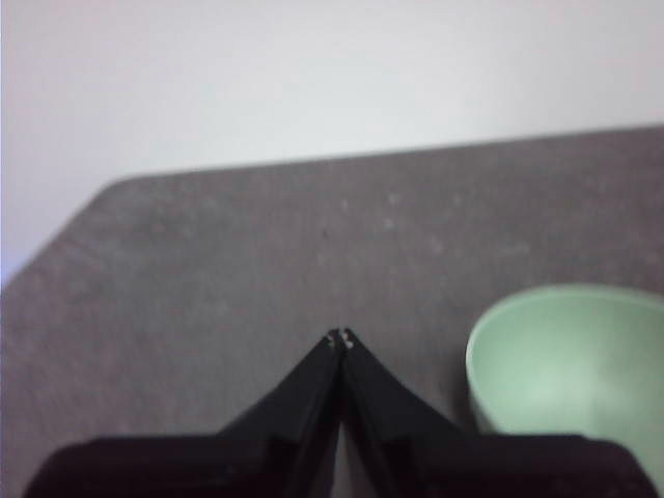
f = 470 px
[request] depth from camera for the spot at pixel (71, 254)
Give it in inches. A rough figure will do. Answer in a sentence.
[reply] The spot at pixel (71, 254) lies at roughly 22 inches from the camera.
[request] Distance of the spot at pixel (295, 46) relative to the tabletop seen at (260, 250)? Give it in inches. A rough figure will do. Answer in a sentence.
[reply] The vector from the tabletop seen at (260, 250) to the spot at pixel (295, 46) has a length of 14 inches.
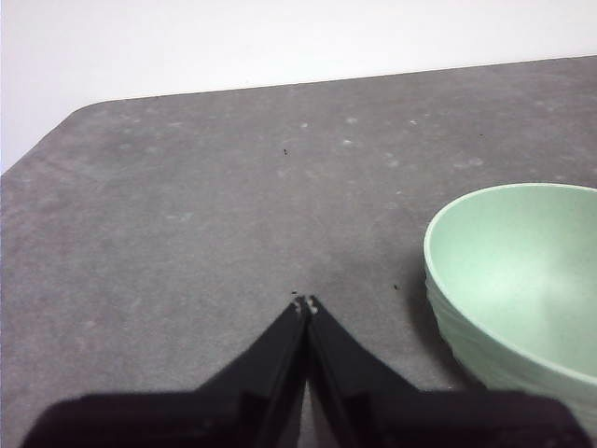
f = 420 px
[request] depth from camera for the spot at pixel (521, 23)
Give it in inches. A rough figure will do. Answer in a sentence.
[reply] The spot at pixel (521, 23) lies at roughly 28 inches from the camera.
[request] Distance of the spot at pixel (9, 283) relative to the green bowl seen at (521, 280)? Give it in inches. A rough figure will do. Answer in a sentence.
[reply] The vector from the green bowl seen at (521, 280) to the spot at pixel (9, 283) has a length of 15 inches.
